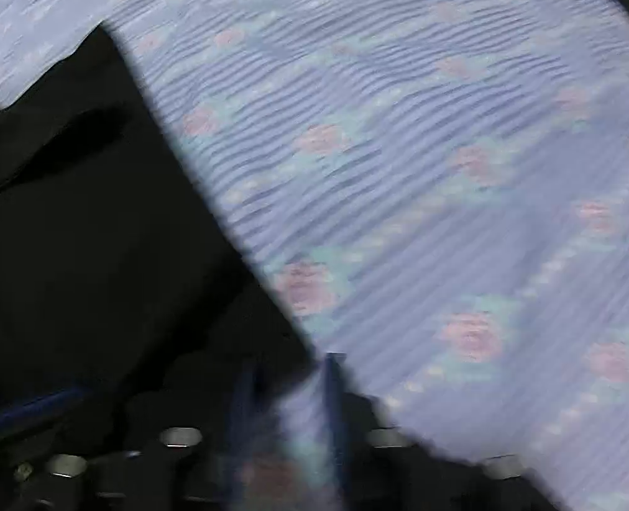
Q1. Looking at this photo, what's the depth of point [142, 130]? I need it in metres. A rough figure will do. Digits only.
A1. 0.17

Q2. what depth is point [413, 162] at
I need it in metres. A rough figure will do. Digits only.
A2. 0.16

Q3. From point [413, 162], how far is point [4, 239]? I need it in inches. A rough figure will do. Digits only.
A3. 8

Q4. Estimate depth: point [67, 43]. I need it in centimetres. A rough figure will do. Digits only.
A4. 23

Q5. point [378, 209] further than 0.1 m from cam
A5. Yes.

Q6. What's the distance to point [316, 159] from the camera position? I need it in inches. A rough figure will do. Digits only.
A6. 7

